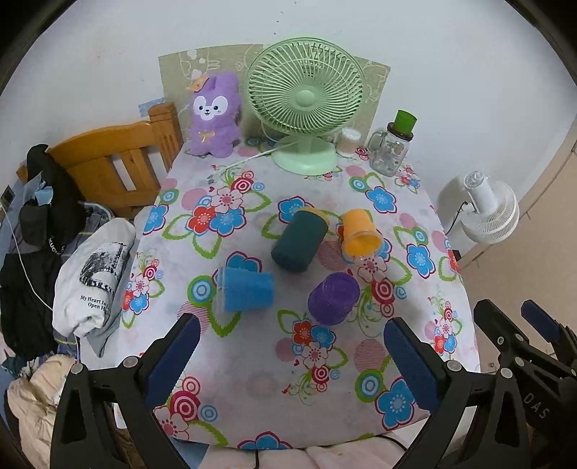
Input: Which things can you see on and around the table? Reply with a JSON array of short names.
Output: ["green desk fan", "purple plush toy", "glass jar with green lid", "dark green cup", "orange cup", "blue cup", "purple cup", "floral tablecloth", "white fan", "wooden chair", "clothes"]
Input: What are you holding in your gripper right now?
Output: Nothing, it's empty
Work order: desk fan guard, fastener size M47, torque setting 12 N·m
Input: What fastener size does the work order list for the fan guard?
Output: M47
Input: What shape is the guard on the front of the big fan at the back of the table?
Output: It is round, like a disc.
Input: How far away from the viewer does the purple plastic cup at <334, 298> sit, in mm? Tell me briefly.
Output: Approximately 282 millimeters.
